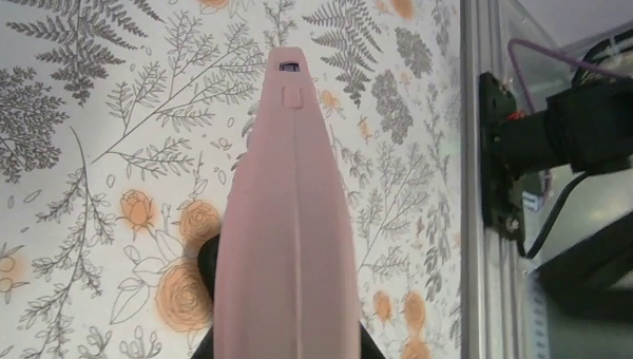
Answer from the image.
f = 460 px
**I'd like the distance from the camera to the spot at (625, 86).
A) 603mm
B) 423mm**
B

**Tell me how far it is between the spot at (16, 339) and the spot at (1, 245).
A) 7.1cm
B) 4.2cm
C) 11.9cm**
B

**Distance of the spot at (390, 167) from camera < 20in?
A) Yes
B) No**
A

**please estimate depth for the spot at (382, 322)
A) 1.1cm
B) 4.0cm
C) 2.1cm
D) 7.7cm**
D

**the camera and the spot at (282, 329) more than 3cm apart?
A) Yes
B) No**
A

